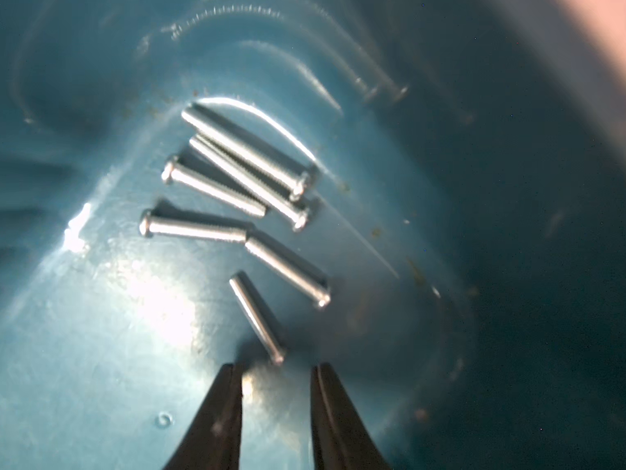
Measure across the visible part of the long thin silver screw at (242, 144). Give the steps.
True span: about 4.3 cm
Endpoints: (192, 106), (304, 191)
Span in the image = sqrt((304 - 192)^2 + (191 - 106)^2) = 141 px
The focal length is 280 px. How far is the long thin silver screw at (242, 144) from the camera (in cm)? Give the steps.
Depth = focal length * true span / span in the image = 280 * 4.3 / 141 = 8.5 cm
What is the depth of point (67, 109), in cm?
7.4
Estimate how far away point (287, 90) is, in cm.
8.6
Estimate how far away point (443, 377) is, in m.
0.098
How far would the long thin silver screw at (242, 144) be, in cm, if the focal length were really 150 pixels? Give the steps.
Depth = focal length * true span / span in the image = 150 * 4.3 / 141 = 4.6 cm
